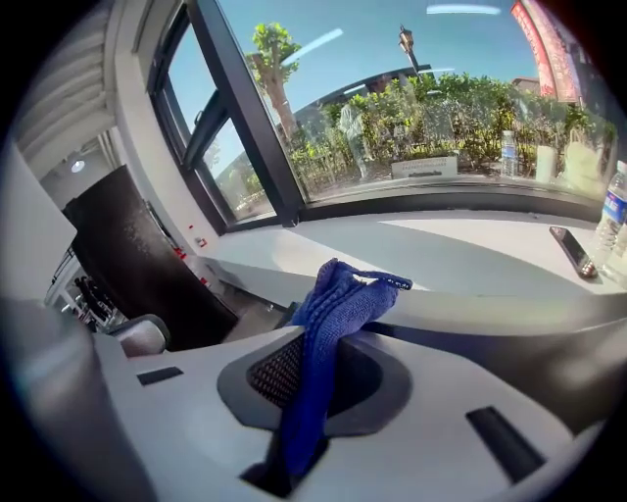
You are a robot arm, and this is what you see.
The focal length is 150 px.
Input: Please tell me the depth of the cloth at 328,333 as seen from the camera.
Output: Around 8.1cm.
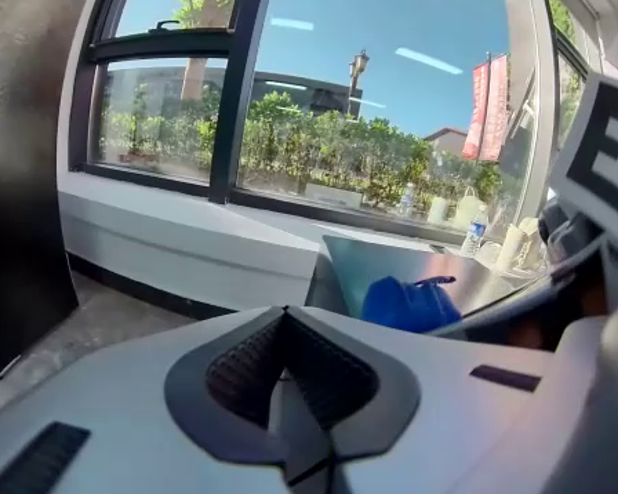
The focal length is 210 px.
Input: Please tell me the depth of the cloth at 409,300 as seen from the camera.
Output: Around 15.4cm.
